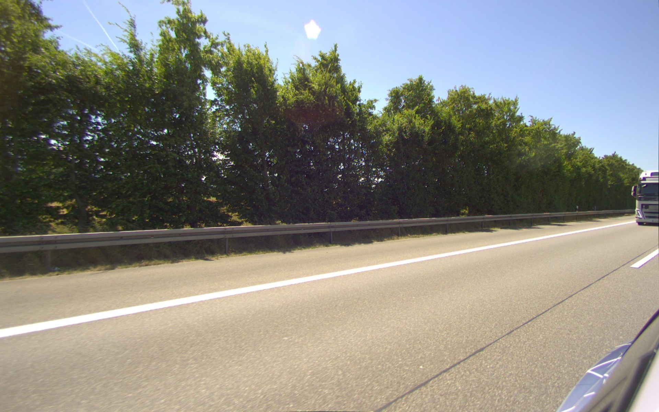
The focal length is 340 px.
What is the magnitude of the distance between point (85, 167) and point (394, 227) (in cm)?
1320

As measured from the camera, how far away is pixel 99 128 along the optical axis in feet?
33.7

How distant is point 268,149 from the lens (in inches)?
543

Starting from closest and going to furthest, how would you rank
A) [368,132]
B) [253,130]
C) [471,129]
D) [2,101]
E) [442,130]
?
[2,101] < [253,130] < [368,132] < [442,130] < [471,129]

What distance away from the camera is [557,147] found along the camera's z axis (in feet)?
111

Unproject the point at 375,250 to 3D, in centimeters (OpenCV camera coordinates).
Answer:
(154, 143, 1042)

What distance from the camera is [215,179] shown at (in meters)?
12.4

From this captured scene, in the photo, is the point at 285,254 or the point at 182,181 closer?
the point at 285,254

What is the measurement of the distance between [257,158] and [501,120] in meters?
22.5

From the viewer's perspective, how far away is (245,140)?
1394 centimetres

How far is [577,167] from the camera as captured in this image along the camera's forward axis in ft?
132

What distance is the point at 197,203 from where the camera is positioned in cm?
1217

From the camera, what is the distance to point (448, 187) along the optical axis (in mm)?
21891

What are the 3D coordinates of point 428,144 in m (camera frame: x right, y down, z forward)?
(6.08, -3.25, 20.00)

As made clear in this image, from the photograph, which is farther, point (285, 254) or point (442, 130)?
point (442, 130)

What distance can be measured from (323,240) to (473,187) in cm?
1501

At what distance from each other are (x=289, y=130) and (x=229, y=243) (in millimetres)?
5350

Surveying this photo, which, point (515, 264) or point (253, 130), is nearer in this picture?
point (515, 264)

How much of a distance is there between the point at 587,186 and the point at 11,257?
54.4 meters

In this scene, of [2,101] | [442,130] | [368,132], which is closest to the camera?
[2,101]

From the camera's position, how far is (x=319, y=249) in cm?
1042

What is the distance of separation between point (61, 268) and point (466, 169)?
2271 centimetres

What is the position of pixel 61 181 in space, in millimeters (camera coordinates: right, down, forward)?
(-7554, -573, 9761)
